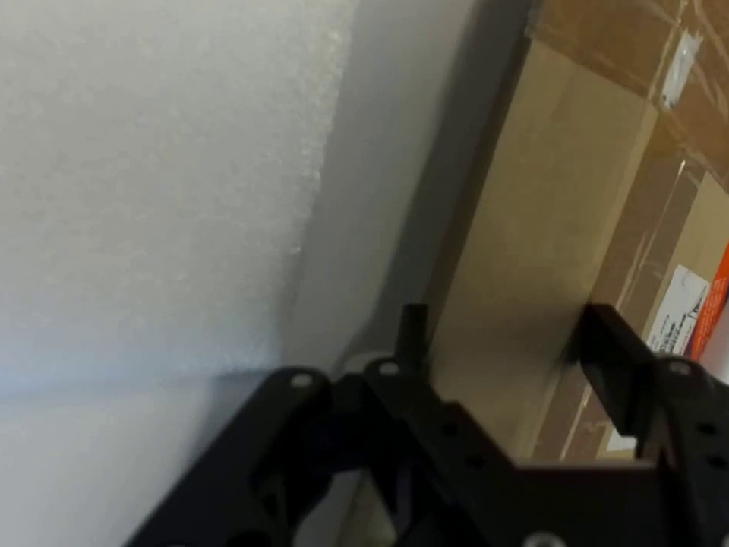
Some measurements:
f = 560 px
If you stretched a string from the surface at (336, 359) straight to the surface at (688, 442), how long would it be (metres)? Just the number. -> 0.112
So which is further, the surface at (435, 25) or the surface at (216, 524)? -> surface at (435, 25)
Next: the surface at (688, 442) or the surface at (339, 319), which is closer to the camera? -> surface at (688, 442)
